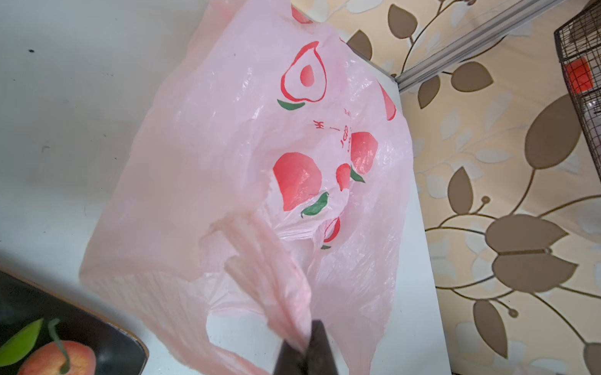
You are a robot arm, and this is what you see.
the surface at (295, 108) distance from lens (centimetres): 24.2
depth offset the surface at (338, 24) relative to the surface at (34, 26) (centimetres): 32.8
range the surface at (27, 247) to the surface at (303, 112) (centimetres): 23.8
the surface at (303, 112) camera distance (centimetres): 24.7
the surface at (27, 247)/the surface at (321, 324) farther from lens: surface at (27, 247)
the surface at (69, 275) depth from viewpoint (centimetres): 20.5
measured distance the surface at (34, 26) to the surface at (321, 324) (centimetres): 32.4
